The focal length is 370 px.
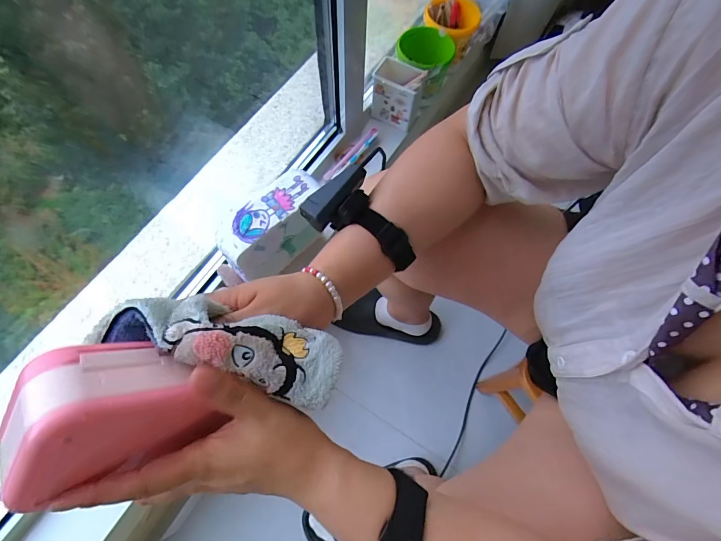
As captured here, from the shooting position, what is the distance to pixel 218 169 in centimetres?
88.7

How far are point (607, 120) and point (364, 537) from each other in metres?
0.325

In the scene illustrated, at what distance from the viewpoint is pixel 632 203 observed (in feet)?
0.835

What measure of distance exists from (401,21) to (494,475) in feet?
3.817

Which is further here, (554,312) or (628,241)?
(554,312)

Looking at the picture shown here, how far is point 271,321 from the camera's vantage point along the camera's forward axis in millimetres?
267

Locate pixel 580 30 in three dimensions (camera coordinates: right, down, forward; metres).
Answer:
(0.161, -0.176, 0.272)

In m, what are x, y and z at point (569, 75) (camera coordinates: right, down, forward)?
(0.149, -0.139, 0.265)

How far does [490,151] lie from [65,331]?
817 mm

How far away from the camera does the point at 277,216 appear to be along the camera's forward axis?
59.3 cm

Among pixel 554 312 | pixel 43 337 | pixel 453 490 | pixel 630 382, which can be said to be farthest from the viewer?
pixel 43 337

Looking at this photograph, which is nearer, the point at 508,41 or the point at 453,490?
the point at 453,490

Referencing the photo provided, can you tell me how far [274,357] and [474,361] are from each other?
2.359 ft

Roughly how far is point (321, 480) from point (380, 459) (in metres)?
0.594

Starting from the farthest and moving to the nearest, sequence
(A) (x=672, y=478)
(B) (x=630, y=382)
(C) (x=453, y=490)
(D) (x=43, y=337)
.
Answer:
(D) (x=43, y=337) → (C) (x=453, y=490) → (B) (x=630, y=382) → (A) (x=672, y=478)

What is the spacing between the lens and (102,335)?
244mm

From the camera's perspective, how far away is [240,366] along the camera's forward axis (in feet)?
0.795

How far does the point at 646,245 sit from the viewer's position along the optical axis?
0.244 metres

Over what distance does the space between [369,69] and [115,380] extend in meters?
1.044

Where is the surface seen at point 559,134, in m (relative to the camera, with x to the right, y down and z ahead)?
(0.154, -0.105, 0.286)

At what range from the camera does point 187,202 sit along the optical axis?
2.816 feet

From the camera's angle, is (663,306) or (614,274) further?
(614,274)

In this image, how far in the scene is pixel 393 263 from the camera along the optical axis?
0.356m
